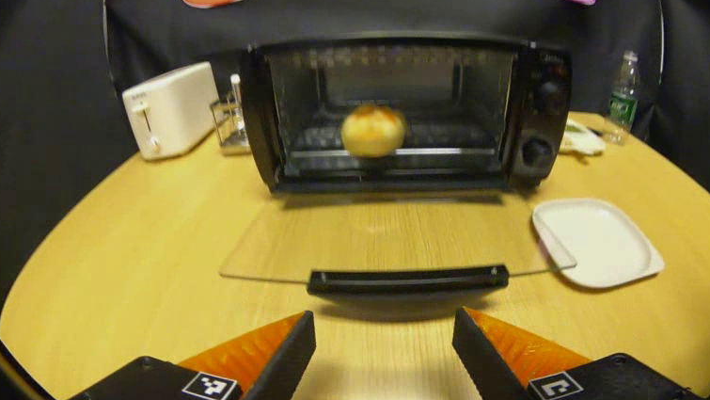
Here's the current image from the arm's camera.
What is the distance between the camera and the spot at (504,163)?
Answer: Its depth is about 0.280 metres.
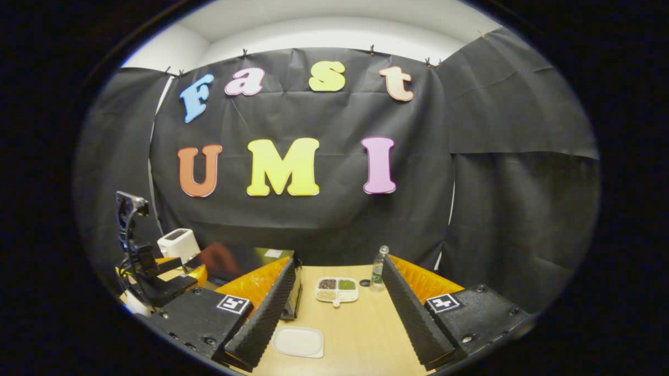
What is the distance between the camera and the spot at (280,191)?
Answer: Its depth is about 0.791 metres.
